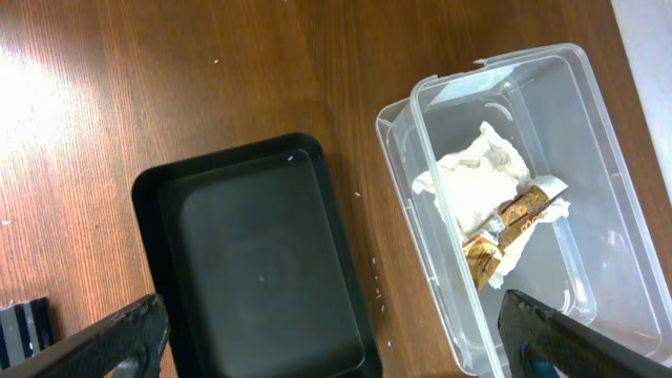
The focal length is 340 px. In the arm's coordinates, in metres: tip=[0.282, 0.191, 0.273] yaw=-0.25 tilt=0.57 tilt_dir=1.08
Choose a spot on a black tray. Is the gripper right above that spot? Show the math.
Black tray: pixel (253, 269)
Spot straight below the gripper: (297, 245)
Offset right in the picture ≈ -0.046 m
Offset up in the picture ≈ -0.026 m
Picture right, in the arm's axes = (cos(yaw), sin(yaw)) = (cos(-0.25), sin(-0.25)) = (0.969, -0.247)
Picture up, in the arm's axes = (-sin(yaw), cos(yaw)) = (0.247, 0.969)
Move = offset right · picture right + offset up · picture up = -0.046 · (0.969, -0.247) + (-0.026) · (0.247, 0.969) = (-0.051, -0.014) m
New position = tip + move = (0.282, 0.191) + (-0.051, -0.014) = (0.231, 0.177) m
Length of the move = √((-0.051)² + (-0.014)²) = 0.053 m
Lined up (within 0.02 m)? 0.053 ≥ 0.02, so no
